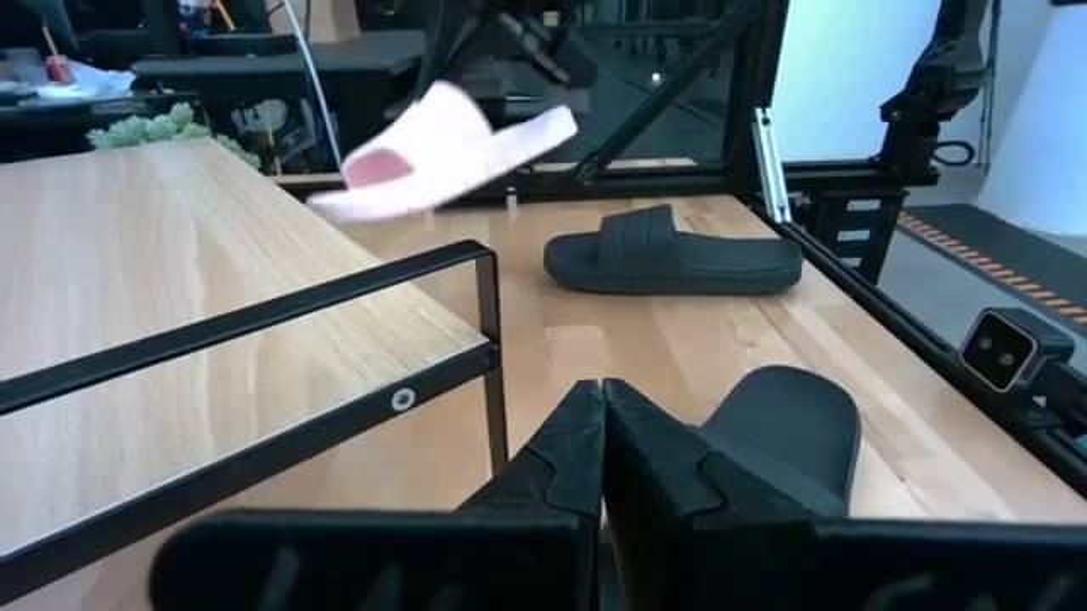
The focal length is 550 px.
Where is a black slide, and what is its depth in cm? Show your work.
Pixel: (639, 257)
Edges: (546, 250), (799, 250)
Apparent size = 799 - 546 = 253 px
Physical size ≈ 23.4 cm
Depth = focal length · physical size / apparent size = 550 · 23.4 / 253 = 50.9 cm
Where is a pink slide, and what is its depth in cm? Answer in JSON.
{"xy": [439, 153], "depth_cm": 36.4}
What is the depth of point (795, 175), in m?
0.757
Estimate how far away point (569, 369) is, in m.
0.412
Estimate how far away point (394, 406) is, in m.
0.164
